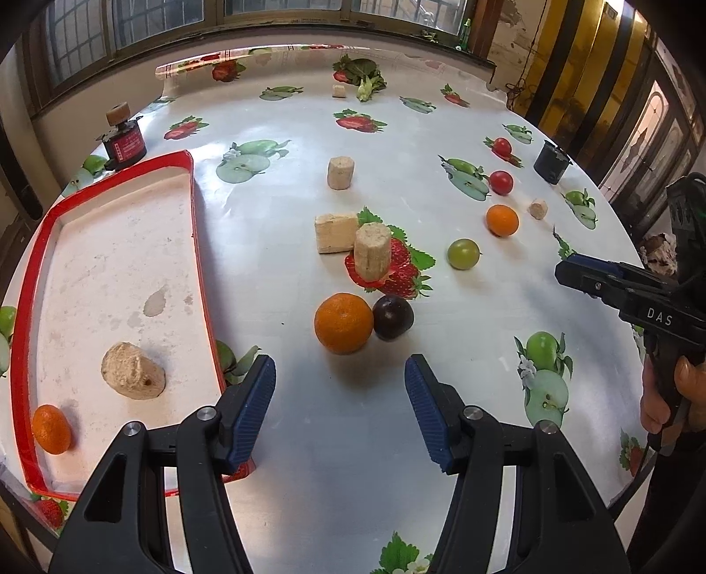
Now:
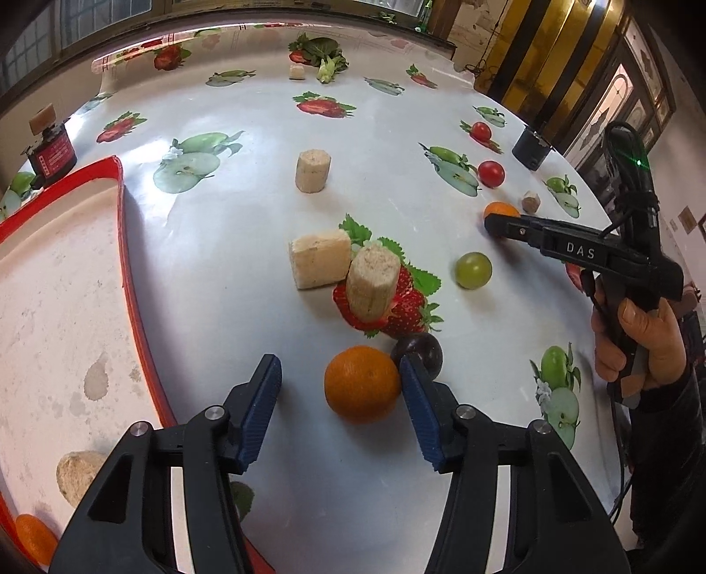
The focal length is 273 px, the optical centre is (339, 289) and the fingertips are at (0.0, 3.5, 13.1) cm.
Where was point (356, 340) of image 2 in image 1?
[353, 291]
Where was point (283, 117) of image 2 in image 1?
[323, 130]
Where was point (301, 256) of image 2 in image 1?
[320, 227]
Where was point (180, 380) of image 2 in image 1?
[223, 307]
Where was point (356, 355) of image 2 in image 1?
[339, 298]
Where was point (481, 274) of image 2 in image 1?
[469, 256]
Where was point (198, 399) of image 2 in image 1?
[234, 321]
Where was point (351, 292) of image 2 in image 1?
[355, 255]
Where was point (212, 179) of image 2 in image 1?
[264, 175]
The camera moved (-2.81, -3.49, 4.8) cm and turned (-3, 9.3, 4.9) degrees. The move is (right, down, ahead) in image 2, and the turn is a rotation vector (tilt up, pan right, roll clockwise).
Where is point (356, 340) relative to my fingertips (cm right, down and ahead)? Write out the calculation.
Same point in image 1: (353, 291)
Lens distortion: small
Without the rotation = (353, 291) rotated by (3, -9.3, -4.9) degrees = (308, 277)
Parallax in y = 277 - 340 = -63 px
Pixels from centre = 277 - 289 = -12 px
Depth = (focal length · move down - pixels from centre · move ahead) / parallax = (273 · (-3.49) - (-12) · 4.8) / (-63) = (-952.77 - (-57.6)) / (-63) = -895.17 / (-63) = 14.2 cm
Right of the camera = (x - centre x) · depth / focal length = (356 - 339) · 14.2 / 273 = 0.9 cm
Down from the camera = (y - centre y) · depth / focal length = (340 - 289) · 14.2 / 273 = 2.7 cm
Offset = (right, down, depth) - fingertips = (0.9, 2.7, 14.2) - (0.0, 3.5, 13.1) = (0.9, -0.8, 1.1) cm
Between the fingers? maybe
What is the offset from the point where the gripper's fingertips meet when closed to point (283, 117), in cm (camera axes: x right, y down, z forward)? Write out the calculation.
Same point in image 1: (323, 130)
Lens distortion: too large to triangulate
Depth ≈ 25.0 cm
Right of the camera ≈ -6.1 cm
Down from the camera ≈ -18.8 cm
Offset = (right, down, depth) - fingertips = (-6.1, -18.8, 25.0) - (0.0, 3.5, 13.1) = (-6.1, -22.3, 11.9) cm
Between the fingers? no
